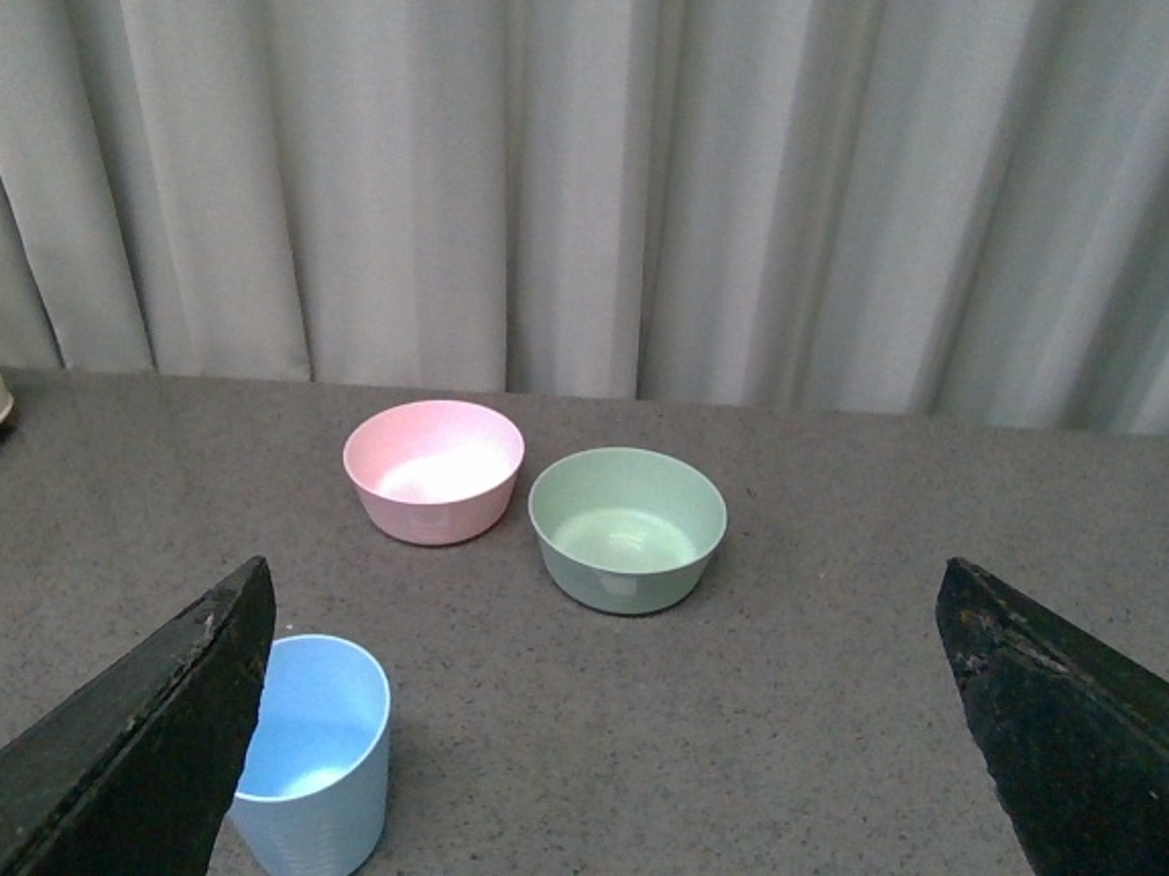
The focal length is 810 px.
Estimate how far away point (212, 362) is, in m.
0.71
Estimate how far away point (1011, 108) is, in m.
0.55
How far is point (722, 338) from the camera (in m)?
0.69
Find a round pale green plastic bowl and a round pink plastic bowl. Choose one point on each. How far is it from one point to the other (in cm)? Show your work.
Round pale green plastic bowl: at (629, 521), depth ≈ 53.6 cm
Round pink plastic bowl: at (429, 464), depth ≈ 59.3 cm
Difference in the image plane ≈ 14.2 cm
Depth difference = 59.3 − 53.6 = 5.7 cm
Distance = √(difference in the image plane² + depth difference²) = √(14.2² + 5.7²) = 15.3 cm
